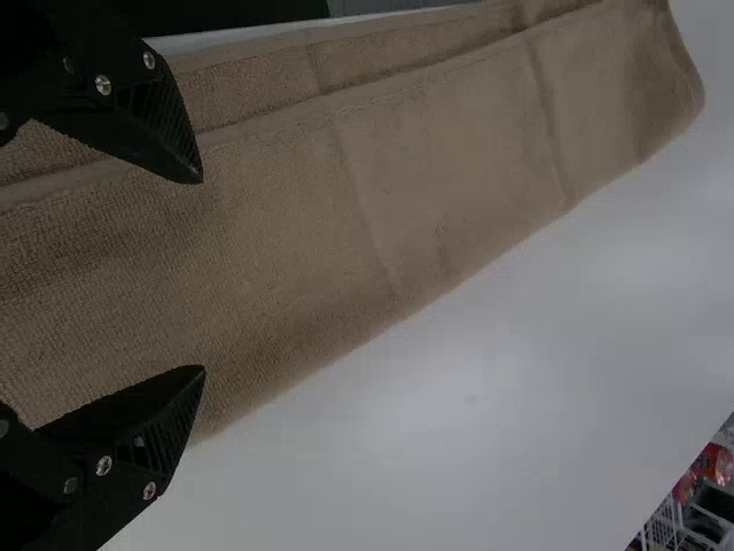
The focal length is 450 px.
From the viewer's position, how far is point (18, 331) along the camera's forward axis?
18.7cm

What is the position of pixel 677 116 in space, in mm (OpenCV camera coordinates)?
(329, -169, 483)

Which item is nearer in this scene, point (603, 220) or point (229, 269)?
point (229, 269)

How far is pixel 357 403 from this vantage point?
0.300 m

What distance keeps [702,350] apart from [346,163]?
1.942 ft

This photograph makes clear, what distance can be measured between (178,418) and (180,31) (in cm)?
65.3

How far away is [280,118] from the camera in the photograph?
24.4 centimetres

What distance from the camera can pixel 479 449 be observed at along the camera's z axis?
371 millimetres

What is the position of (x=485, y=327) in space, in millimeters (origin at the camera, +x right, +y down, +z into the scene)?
(91, 44, 364)

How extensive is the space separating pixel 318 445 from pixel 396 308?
0.331 feet

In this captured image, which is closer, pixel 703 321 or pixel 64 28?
pixel 64 28

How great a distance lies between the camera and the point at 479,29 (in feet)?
1.067

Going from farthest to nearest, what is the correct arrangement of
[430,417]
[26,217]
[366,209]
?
1. [430,417]
2. [366,209]
3. [26,217]

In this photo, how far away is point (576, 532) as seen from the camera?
1.515ft

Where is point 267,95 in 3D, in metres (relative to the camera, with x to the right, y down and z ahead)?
(-0.056, -0.095, 0.242)

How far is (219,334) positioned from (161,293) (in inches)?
1.40

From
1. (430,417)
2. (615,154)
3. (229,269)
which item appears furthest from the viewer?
(615,154)

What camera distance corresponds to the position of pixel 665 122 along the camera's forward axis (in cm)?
47.0

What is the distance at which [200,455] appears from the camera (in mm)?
246

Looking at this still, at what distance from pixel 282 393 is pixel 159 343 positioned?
7.7cm

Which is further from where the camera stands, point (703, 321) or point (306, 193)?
point (703, 321)

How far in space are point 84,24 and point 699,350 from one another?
718mm

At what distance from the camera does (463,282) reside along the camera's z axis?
34.5 centimetres
